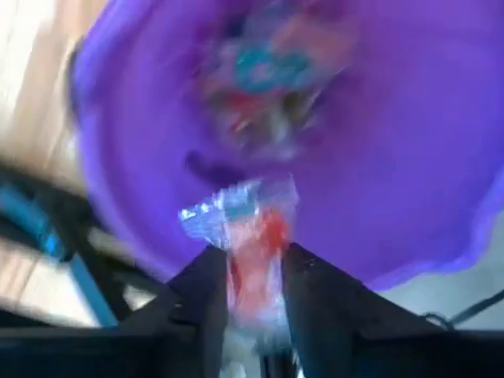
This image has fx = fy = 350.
* **the purple cup at pixel x=434, y=203 approach depth from the fingertips (centimeters):** 5.2
* **left/right shift for the purple cup at pixel x=434, y=203 (centimeters):** right 8.7
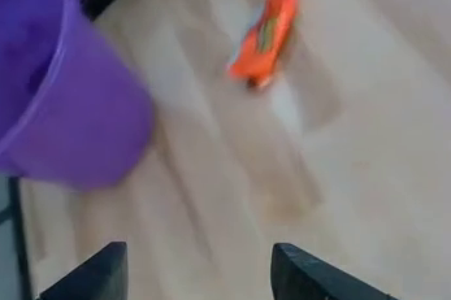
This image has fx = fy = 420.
* **the orange candy at pixel x=263, y=37 approach depth from the fingertips (centimeters):** 24.6
* **left/right shift for the orange candy at pixel x=263, y=37 (centimeters):** right 5.8
